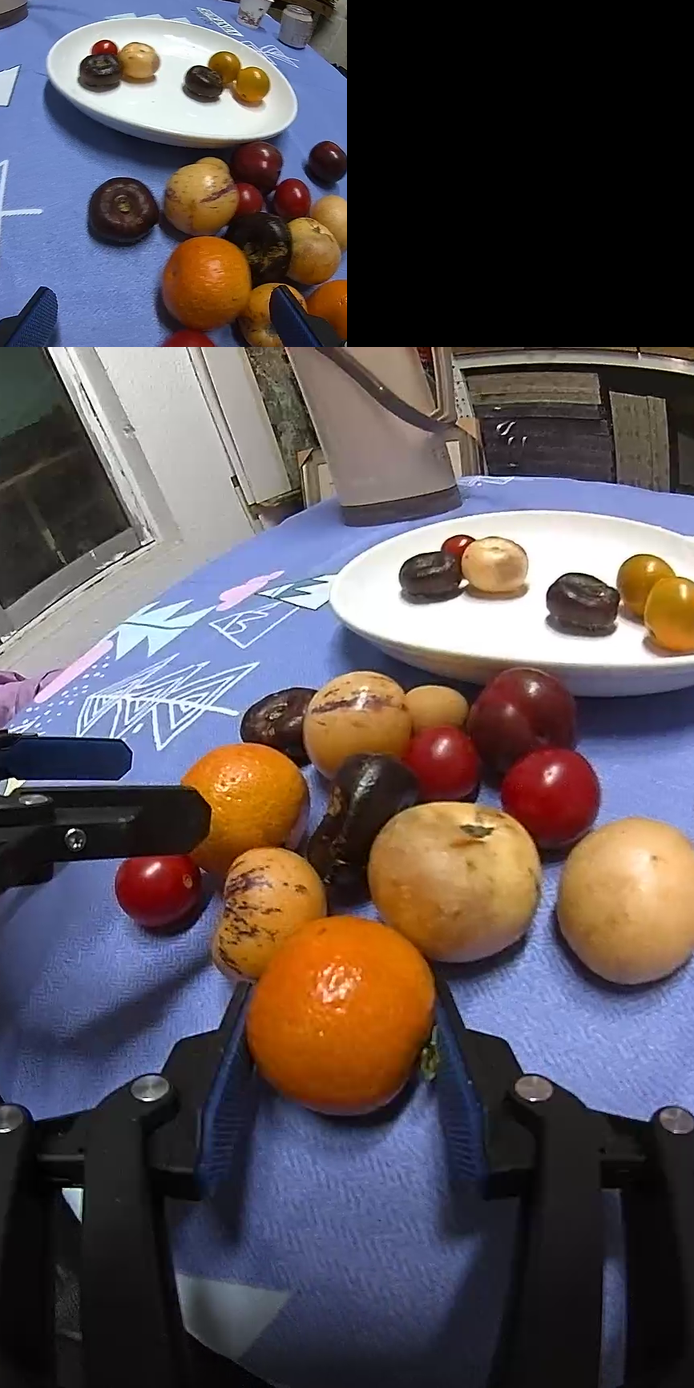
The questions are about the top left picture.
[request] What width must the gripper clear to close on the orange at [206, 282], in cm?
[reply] About 4.4 centimetres.
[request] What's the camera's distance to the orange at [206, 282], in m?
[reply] Approximately 0.120 metres.
